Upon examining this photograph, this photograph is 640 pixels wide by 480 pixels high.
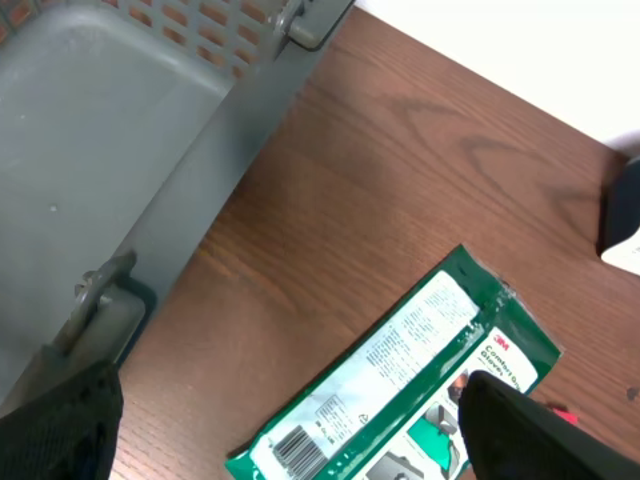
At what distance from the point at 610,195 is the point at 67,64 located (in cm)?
57.8

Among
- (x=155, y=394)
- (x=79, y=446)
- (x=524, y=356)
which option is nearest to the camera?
(x=79, y=446)

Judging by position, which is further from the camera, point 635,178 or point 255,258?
point 635,178

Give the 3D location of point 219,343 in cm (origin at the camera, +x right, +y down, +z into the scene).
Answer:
(-8.6, 8.8, 36.4)

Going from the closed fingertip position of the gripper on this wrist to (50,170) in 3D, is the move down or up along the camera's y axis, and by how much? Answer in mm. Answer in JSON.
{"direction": "up", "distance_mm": 94}

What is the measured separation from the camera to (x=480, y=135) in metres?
0.50

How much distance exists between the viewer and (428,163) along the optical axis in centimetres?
47.0

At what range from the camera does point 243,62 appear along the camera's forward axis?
0.37 metres

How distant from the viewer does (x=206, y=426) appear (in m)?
0.34

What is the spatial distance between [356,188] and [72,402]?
1.251ft

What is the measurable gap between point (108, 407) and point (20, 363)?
286 millimetres

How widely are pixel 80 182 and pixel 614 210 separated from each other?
1.768 ft

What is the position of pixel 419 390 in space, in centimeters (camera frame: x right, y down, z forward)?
(8.4, 12.9, 37.8)

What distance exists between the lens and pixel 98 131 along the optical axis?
1.210ft

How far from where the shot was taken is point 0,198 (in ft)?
1.10

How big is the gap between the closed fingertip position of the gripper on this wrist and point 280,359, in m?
0.29

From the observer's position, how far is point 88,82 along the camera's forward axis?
0.38 metres

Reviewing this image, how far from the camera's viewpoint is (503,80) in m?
0.52

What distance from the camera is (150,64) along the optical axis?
39.6cm

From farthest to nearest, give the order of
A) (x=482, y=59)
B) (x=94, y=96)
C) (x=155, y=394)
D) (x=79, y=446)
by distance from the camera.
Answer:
(x=482, y=59)
(x=94, y=96)
(x=155, y=394)
(x=79, y=446)

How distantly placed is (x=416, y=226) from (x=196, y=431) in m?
0.28

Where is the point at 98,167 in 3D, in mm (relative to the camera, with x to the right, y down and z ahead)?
(-193, -63, 362)

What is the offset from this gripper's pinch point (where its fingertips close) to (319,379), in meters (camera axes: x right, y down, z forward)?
(0.007, 0.086, 0.279)

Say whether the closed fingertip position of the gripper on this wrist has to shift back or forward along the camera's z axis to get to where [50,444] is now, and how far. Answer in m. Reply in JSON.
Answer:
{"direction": "back", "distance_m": 0.024}

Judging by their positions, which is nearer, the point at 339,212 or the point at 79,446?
the point at 79,446

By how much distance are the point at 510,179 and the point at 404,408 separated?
0.908ft

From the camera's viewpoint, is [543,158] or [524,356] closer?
[524,356]
